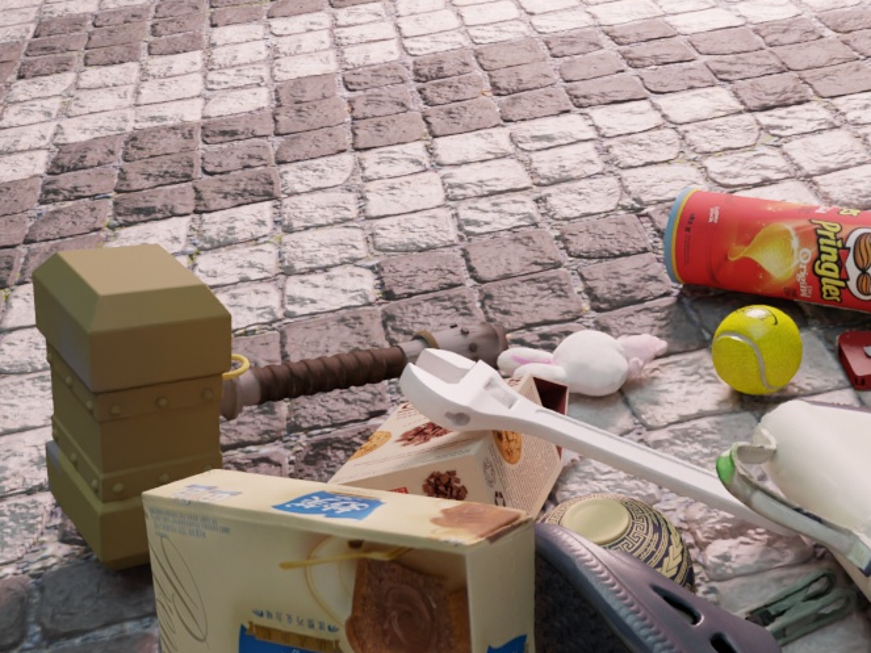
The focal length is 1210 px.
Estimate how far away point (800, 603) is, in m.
0.695
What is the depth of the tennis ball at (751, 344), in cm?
88.0
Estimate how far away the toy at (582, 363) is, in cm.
91.0
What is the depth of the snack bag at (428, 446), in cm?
77.9
